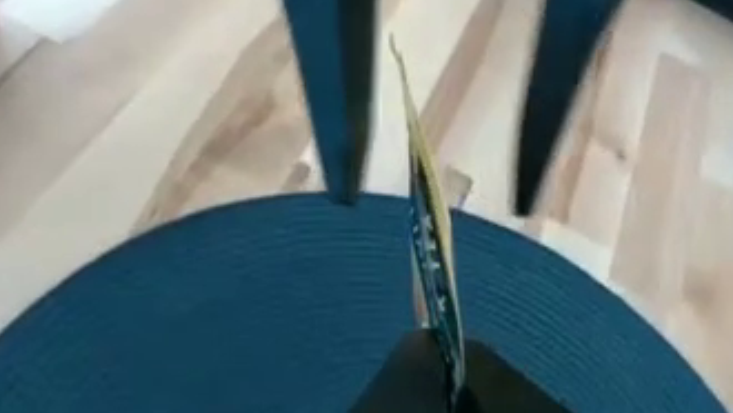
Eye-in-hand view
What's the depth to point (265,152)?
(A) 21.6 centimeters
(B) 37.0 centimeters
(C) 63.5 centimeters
B
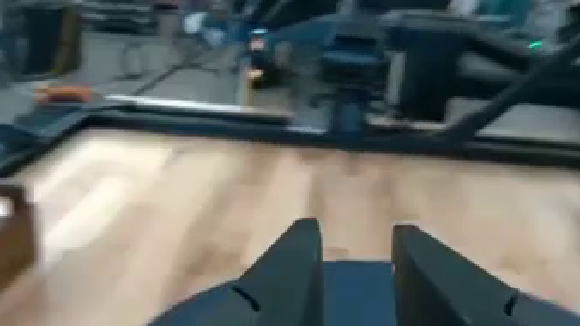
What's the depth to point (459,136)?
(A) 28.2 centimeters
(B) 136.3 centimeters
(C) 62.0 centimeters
C
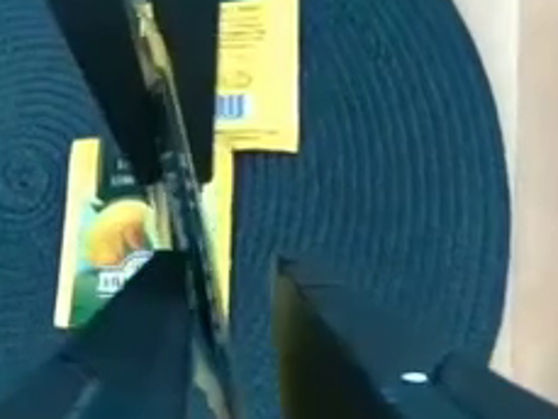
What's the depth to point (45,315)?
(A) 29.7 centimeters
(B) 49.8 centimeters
A
